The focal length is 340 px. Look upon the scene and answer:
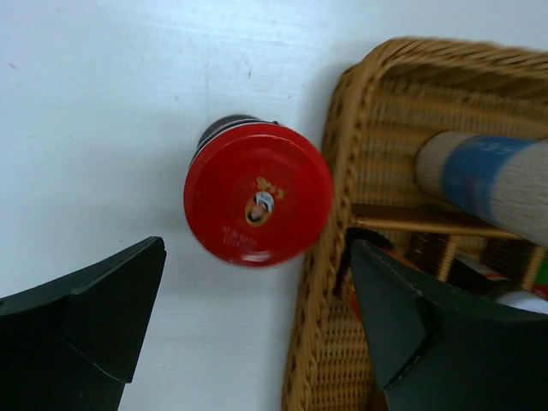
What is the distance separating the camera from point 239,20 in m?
0.243

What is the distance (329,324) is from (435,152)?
185mm

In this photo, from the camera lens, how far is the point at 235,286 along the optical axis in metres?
0.306

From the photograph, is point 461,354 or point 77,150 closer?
point 461,354

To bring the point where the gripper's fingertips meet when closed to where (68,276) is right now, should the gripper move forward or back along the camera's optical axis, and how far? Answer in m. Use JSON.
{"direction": "back", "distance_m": 0.051}

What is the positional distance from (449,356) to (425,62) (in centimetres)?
20.6

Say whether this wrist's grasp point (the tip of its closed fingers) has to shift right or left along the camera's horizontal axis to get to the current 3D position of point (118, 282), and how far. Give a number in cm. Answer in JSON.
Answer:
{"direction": "left", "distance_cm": 4.2}

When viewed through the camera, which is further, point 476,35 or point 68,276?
point 476,35

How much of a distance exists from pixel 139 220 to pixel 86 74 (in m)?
0.115

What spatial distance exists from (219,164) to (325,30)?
0.176m

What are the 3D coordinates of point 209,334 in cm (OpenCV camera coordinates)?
(-5.5, 11.9, 31.7)

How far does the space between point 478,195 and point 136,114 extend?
247 mm

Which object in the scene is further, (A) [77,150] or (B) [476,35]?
(B) [476,35]

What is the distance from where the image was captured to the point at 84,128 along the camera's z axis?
0.248m

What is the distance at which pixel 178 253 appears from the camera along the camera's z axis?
288 millimetres

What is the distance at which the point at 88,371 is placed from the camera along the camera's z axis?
9.0 centimetres

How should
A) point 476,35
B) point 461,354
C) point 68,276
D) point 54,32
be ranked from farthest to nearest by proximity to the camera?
point 476,35 > point 54,32 > point 68,276 > point 461,354

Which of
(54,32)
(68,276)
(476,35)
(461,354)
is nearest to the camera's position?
(461,354)

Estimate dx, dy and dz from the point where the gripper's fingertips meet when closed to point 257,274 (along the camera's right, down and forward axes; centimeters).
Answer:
(-0.4, 4.3, 15.6)

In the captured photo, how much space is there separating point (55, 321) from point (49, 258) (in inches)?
9.30

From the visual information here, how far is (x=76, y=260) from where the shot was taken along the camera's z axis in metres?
0.277

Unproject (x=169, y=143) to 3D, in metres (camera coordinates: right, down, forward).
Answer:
(-0.076, -0.051, 0.261)

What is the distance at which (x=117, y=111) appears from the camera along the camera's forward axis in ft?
0.815

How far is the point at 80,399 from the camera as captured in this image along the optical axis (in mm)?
87

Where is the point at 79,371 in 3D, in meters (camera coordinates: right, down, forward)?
(-0.049, 0.042, 0.086)

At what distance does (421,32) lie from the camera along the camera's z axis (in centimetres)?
26.6

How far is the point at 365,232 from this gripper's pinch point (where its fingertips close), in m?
0.132
